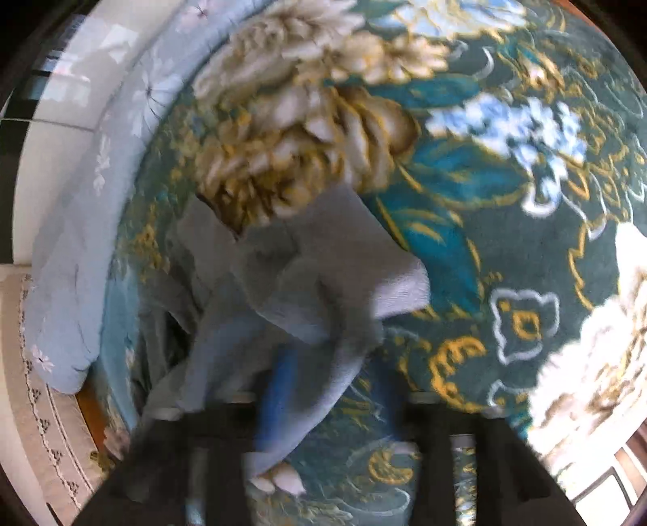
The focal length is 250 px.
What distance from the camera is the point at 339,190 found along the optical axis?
164mm

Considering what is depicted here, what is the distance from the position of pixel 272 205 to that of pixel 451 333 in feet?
0.558

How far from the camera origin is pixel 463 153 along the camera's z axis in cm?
13.4

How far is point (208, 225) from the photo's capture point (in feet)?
0.729

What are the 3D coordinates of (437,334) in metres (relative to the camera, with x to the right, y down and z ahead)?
(0.071, 0.033, 0.147)

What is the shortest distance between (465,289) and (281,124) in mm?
210

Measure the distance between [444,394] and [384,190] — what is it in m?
0.146

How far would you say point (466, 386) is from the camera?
0.451 feet

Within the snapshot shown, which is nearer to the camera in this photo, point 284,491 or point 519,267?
point 519,267

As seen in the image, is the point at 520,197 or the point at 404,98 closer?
the point at 520,197

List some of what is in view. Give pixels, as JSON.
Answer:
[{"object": "grey fabric", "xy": [307, 283]}]

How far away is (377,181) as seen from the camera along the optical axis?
162 mm

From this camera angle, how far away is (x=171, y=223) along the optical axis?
0.279 metres

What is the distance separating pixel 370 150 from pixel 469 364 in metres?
0.165

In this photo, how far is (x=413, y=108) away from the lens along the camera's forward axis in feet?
0.479

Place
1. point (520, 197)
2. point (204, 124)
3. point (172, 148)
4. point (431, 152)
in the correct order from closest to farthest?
point (520, 197) < point (431, 152) < point (204, 124) < point (172, 148)

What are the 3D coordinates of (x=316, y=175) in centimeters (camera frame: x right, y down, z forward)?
(-0.9, -8.4, 18.2)

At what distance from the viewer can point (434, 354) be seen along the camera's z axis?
0.147 metres
